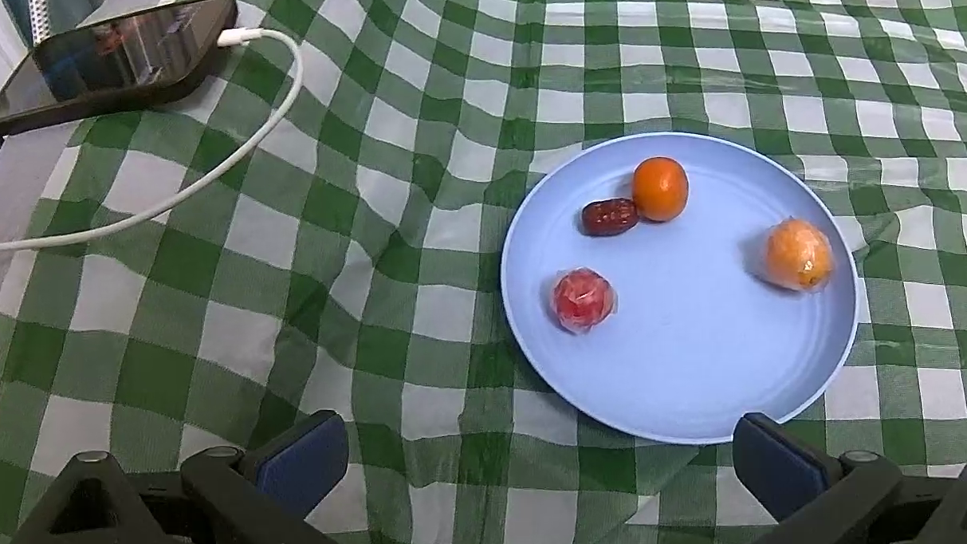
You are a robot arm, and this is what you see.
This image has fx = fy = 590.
The wrapped red fruit at pixel [583, 300] from the dark red date at pixel [611, 218], distance in inches? Answer: That's roughly 2.5 inches.
Grasp planning: width of the wrapped red fruit at pixel [583, 300] in inches? Answer: Somewhere near 1.4 inches.
Report the point-to-point distance between the light blue plate at pixel [689, 380] and the wrapped orange fruit at pixel [799, 254]. Use inches. Answer: I get 3.6 inches.
What's the depth of the black phone in this frame in inches? Answer: Somewhere near 9.0 inches.
